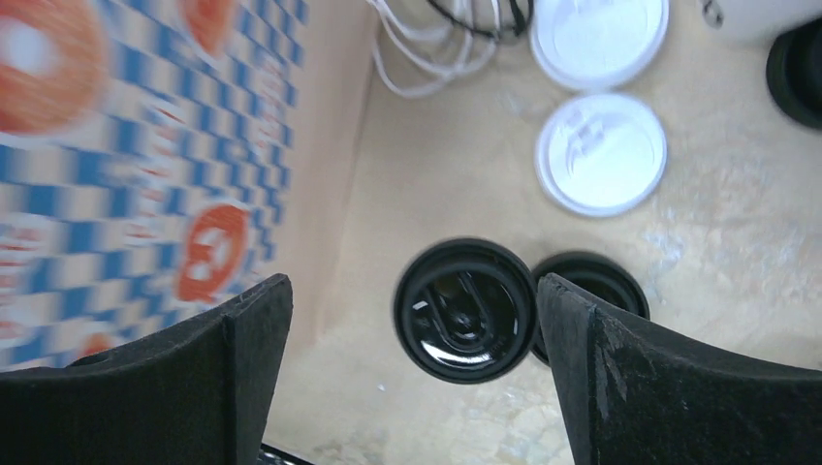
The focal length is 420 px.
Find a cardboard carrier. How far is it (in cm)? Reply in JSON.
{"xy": [178, 139], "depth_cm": 16.7}
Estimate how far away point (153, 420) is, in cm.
7.1
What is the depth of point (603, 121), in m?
0.294
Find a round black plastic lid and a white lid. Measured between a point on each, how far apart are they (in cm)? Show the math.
Round black plastic lid: pixel (466, 291), depth ≈ 23.8 cm
White lid: pixel (600, 155), depth ≈ 29.7 cm
Difference in the image plane ≈ 13.5 cm
Depth difference = 29.7 - 23.8 = 5.9 cm
Distance = sqrt(difference in the image plane^2 + depth difference^2) = sqrt(13.5^2 + 5.9^2) = 14.7 cm
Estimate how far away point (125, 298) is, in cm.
16.4
